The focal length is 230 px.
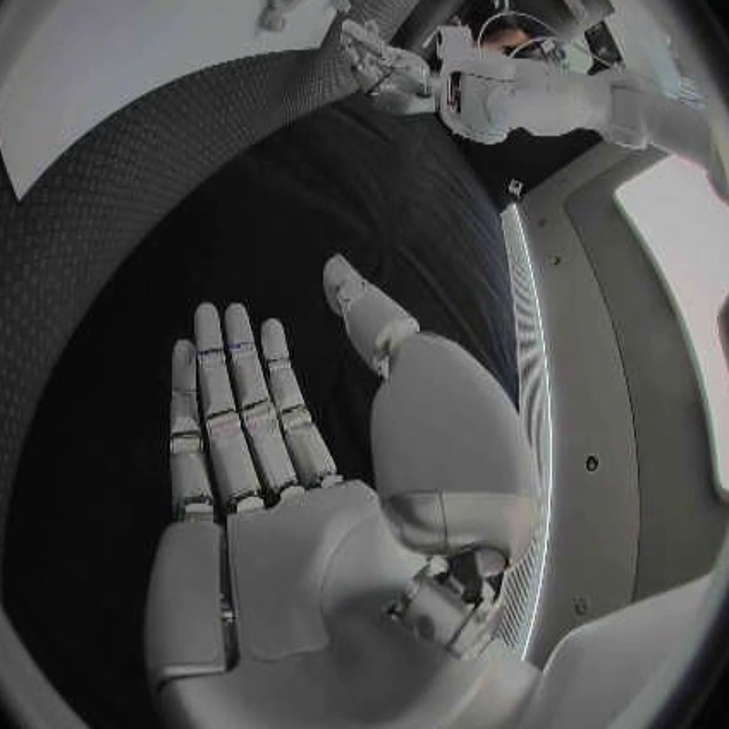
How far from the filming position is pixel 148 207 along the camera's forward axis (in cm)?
14.7

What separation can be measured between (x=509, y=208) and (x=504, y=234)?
32.8cm

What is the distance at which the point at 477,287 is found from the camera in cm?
138.4

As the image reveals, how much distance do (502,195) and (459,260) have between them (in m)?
1.673

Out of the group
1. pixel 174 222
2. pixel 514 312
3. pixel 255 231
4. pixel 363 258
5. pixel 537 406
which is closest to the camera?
pixel 174 222

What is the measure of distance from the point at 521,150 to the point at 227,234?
276.8cm

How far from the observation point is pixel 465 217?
1512 millimetres

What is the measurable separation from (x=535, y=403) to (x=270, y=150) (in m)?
1.904

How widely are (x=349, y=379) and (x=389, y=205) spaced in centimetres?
70.4

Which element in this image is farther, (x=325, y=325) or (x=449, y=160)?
(x=449, y=160)

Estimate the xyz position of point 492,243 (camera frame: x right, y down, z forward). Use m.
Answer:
(1.168, -0.852, 1.803)

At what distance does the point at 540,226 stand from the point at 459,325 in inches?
62.23

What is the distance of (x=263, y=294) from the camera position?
0.561 meters

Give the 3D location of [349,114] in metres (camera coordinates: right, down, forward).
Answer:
(-0.055, -1.072, 0.953)

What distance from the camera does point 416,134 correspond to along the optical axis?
1.362m

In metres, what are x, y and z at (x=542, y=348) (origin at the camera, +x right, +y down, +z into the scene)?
(1.335, -0.081, 1.455)

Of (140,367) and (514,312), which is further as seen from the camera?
(514,312)

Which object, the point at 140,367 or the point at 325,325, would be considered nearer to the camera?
the point at 140,367

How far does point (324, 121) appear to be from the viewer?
826 mm

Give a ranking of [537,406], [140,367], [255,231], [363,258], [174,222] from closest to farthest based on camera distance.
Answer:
1. [140,367]
2. [174,222]
3. [255,231]
4. [363,258]
5. [537,406]

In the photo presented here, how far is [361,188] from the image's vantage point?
87.8 cm

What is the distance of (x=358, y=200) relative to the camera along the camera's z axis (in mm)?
850

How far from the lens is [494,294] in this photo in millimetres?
1562
